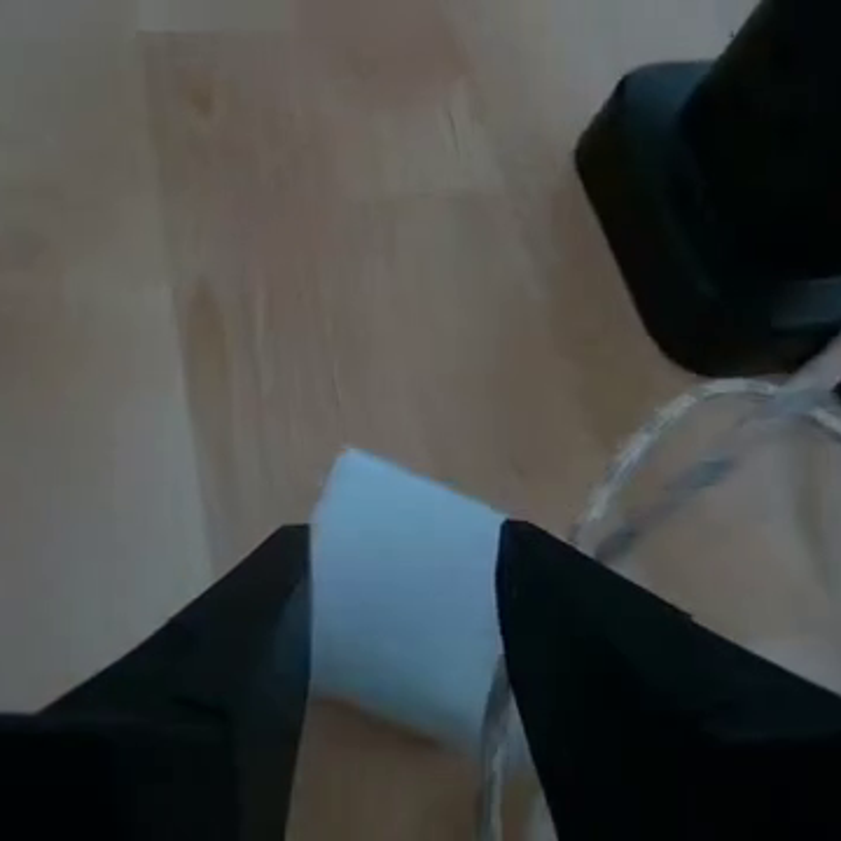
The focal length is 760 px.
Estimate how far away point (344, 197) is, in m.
0.18
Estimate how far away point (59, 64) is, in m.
0.19
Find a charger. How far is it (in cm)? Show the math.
Location: (393, 613)
Endpoints: (404, 724), (408, 469)
Apparent size = sqrt((408 - 404)**2 + (724 - 469)**2) = 255 px
Actual size ~ 4.3 cm
Depth = focal length * actual size / apparent size = 760 * 4.3 / 255 = 12.8 cm
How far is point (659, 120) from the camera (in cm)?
18.1
